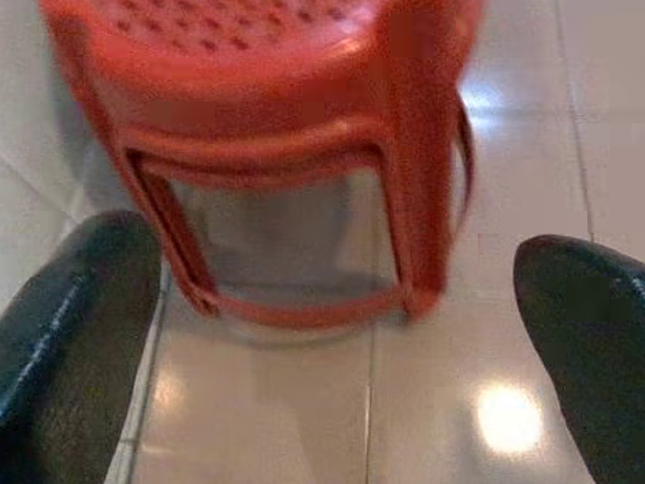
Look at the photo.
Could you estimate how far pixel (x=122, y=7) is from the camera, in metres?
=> Estimated at 0.311 metres.
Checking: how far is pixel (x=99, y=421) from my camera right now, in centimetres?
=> About 7.4 centimetres.
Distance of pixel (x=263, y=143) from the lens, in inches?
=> It's roughly 13.2 inches from the lens.
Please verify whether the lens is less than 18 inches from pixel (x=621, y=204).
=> No.
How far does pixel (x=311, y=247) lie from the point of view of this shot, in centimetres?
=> I'd estimate 79.9 centimetres.
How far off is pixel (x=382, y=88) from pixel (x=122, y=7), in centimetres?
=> Approximately 15.9 centimetres.
